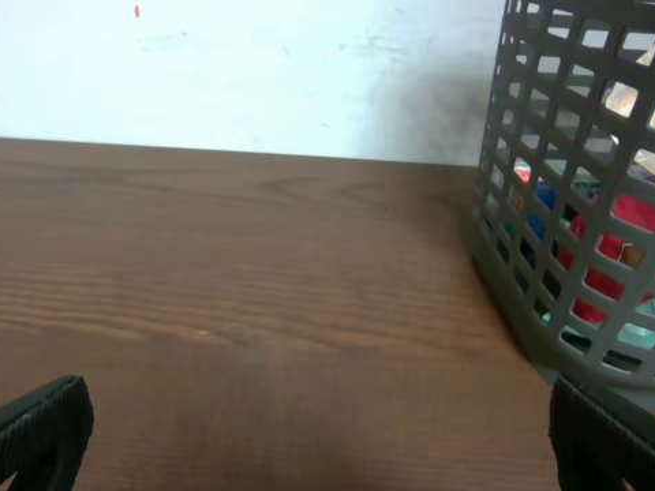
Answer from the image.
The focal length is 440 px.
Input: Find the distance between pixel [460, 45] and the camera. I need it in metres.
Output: 0.544 m, roughly.
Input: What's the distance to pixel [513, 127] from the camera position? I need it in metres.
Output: Pixel [513, 127] sits about 0.326 m away.
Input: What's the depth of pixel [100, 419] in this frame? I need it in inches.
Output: Looks like 3.5 in.
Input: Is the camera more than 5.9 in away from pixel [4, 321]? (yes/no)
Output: yes
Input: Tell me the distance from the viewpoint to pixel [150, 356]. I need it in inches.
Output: The depth is 11.7 in.
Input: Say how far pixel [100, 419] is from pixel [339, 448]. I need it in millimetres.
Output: Just about 193 mm.
